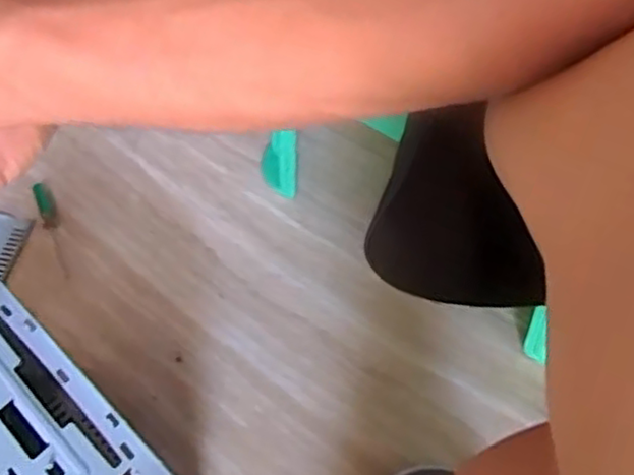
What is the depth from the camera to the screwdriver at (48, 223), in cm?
64.8
